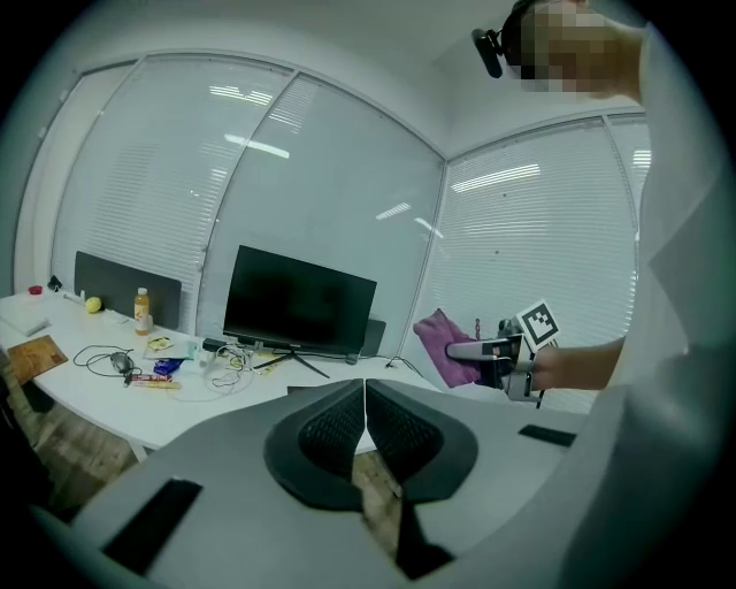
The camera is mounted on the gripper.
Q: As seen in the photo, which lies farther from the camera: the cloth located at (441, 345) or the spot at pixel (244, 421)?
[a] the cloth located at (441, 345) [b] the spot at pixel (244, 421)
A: a
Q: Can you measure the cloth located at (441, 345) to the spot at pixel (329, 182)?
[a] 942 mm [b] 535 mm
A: a
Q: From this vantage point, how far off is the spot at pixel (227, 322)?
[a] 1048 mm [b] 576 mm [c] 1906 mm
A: b
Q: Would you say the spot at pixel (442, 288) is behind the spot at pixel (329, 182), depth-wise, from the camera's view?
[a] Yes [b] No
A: a
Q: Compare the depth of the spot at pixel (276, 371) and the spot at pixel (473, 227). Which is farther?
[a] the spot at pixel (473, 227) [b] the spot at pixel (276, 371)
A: a
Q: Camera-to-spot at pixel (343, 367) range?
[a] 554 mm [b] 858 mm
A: b
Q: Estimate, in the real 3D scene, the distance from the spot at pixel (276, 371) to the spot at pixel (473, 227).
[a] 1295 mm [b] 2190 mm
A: a
